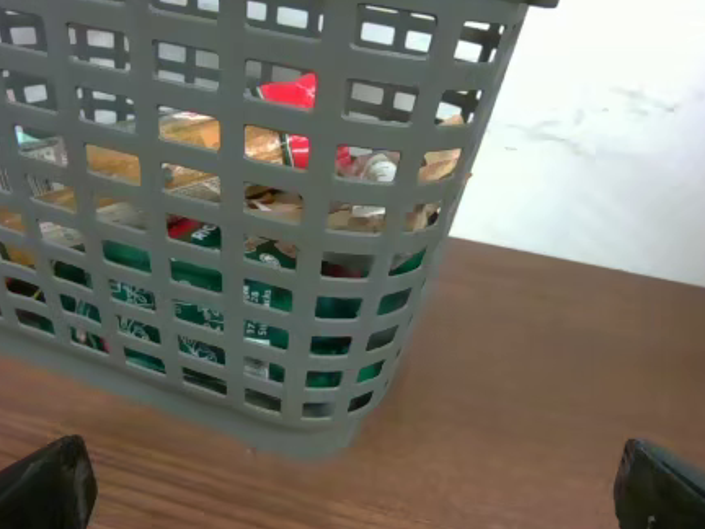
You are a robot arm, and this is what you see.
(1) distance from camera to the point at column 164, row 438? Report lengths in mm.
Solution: It's 307 mm away.
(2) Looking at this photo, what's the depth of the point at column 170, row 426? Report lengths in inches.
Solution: It's about 12.4 in away.
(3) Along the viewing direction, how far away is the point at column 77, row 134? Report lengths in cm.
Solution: Roughly 21.6 cm from the viewpoint.
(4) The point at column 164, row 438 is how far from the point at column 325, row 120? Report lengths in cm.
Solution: The distance is about 22.0 cm.
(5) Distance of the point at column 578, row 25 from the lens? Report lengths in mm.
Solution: I'd say 504 mm.
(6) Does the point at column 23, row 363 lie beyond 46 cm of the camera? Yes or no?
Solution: No.
